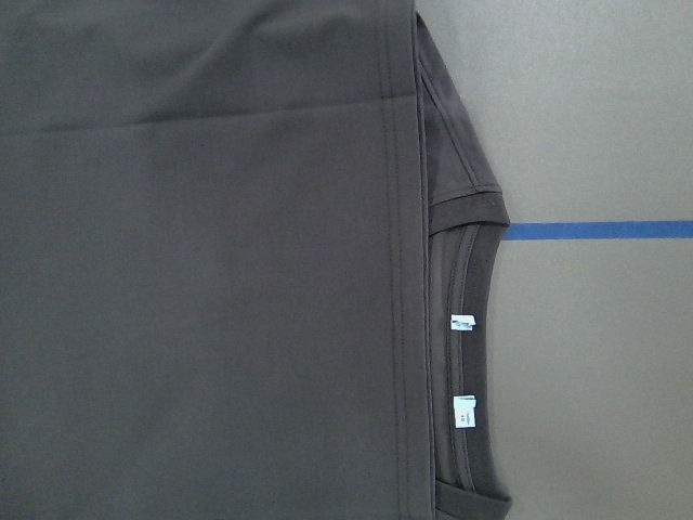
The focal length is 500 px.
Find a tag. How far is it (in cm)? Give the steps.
Position in the image: (462, 403)
Edges: (465, 395), (465, 427)
Size in the image = 427 - 395 = 32 px
Actual size ~ 1.9 cm
Depth = focal length * actual size / size in the image = 500 * 1.9 / 32 = 29.7 cm
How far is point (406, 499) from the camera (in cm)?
30.8
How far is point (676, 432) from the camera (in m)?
0.289
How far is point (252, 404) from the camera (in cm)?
32.1
